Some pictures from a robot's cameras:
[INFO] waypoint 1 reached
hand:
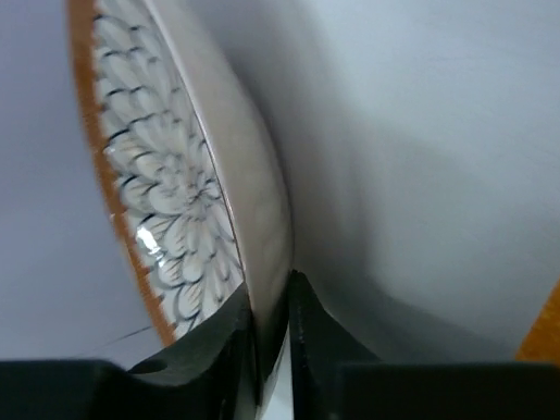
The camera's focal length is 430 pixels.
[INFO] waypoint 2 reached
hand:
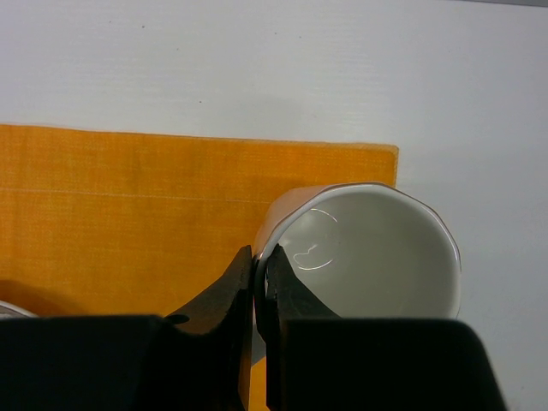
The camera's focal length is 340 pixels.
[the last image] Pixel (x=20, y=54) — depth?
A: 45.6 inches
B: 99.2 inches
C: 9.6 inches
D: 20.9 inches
C

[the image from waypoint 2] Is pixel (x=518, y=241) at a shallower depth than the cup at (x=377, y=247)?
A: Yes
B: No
B

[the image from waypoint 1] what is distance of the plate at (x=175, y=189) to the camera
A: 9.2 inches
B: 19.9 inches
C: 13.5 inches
A

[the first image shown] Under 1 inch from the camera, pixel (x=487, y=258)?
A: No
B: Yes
A

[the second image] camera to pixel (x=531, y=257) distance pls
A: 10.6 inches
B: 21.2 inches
A

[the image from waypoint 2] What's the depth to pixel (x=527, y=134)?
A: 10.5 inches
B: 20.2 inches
A

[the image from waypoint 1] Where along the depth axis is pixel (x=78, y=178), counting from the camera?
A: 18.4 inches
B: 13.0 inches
B

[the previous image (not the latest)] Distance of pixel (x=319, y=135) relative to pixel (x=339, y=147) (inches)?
0.4 inches.

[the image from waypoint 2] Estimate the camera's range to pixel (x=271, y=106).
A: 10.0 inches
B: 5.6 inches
A

